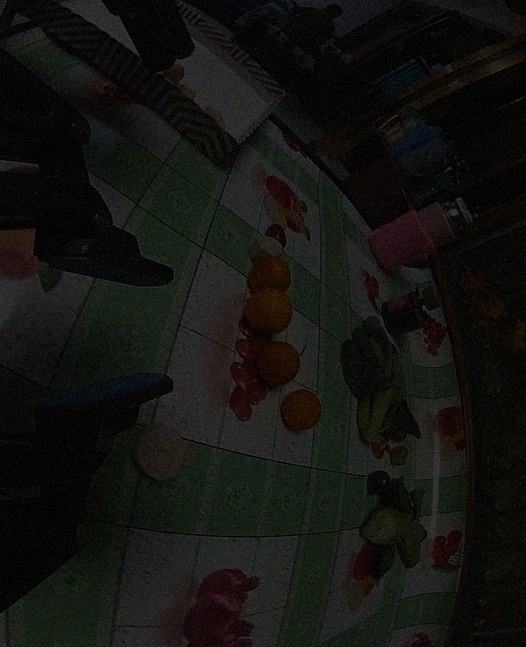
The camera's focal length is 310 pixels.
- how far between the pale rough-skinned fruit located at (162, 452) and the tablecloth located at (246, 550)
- around 0.104m
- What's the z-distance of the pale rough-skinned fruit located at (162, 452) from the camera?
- around 0.142m
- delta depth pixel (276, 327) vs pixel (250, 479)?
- around 0.030m
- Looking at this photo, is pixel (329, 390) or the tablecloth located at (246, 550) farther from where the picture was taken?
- pixel (329, 390)
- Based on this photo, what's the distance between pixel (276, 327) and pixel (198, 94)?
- around 0.285m
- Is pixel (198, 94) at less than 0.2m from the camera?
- no
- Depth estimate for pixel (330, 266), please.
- around 0.371m
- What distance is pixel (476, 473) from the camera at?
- around 0.866m
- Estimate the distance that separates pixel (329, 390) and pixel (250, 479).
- around 0.126m
